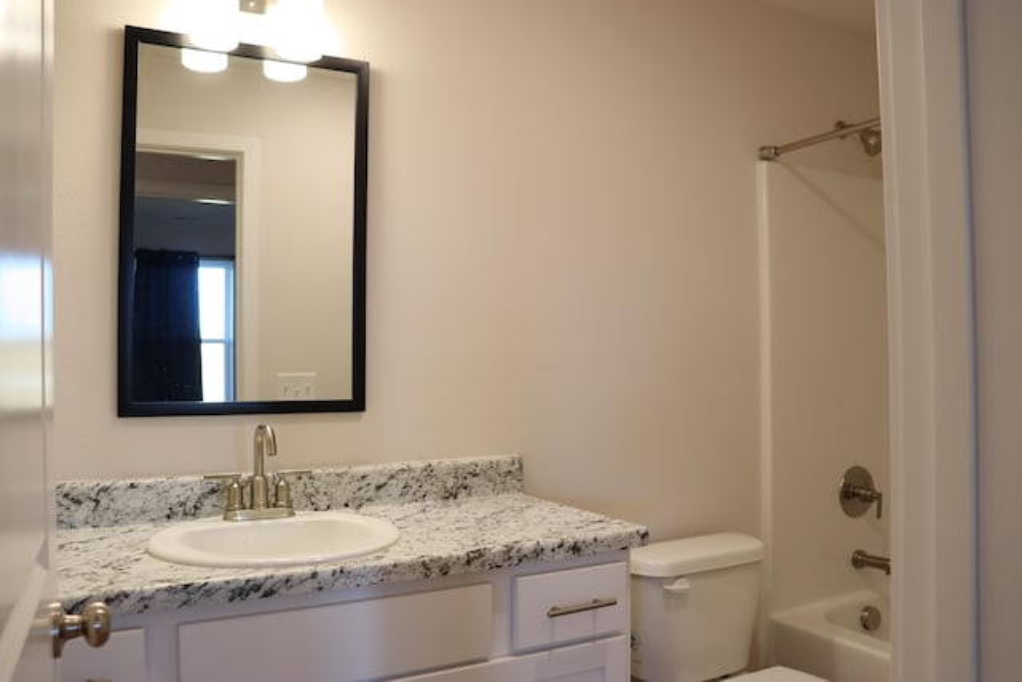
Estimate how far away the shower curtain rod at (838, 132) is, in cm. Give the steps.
Endpoints: (758, 148), (881, 142)
Physical size ≈ 40.0 cm
Apparent size = √((881 - 758)² + (148 - 142)²) = 123 px
Focal length ≈ 750 px
Distance from the camera = focal length × physical size / apparent size = 750 × 40.0 / 123 = 243.9 cm
